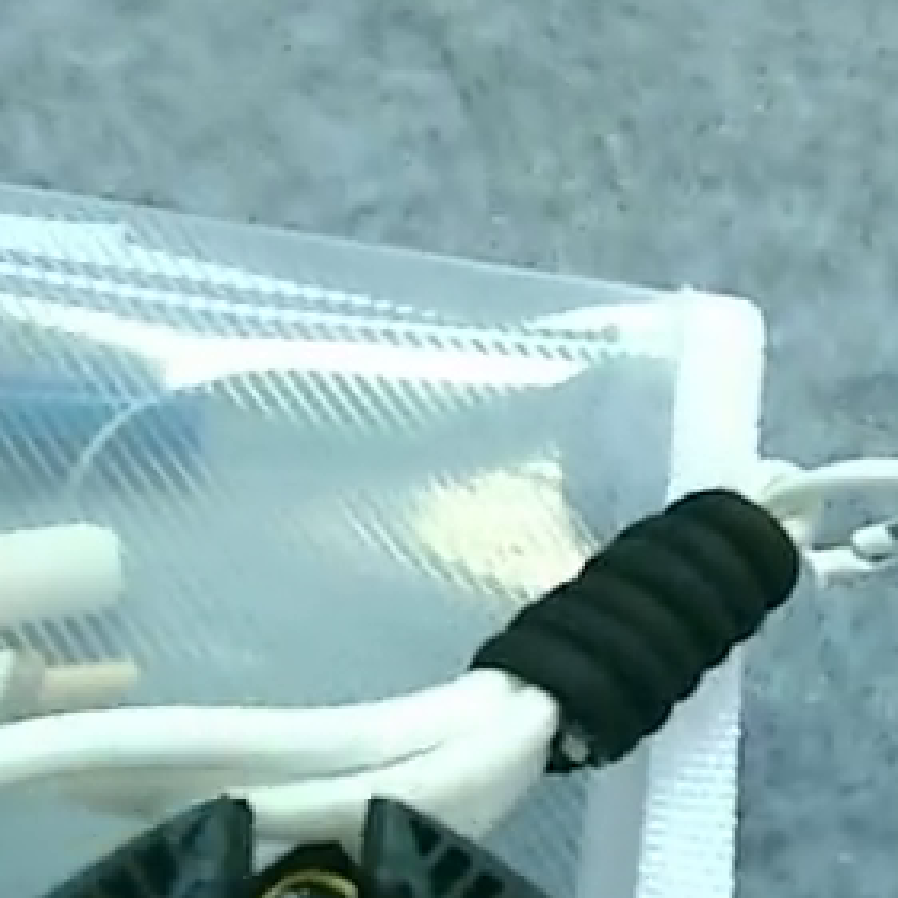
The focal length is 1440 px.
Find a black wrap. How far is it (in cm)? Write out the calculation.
Location: (640, 618)
Endpoints: (593, 557), (695, 688)
Span in the image = √((695 − 593)² + (688 − 557)²) = 166 px
Actual span ≈ 1.7 cm
Depth = focal length × actual span ÷ span in the image = 1440 × 1.7 ÷ 166 = 14.7 cm
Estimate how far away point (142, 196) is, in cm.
20.1
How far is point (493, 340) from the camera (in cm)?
19.5
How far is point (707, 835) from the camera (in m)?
0.160
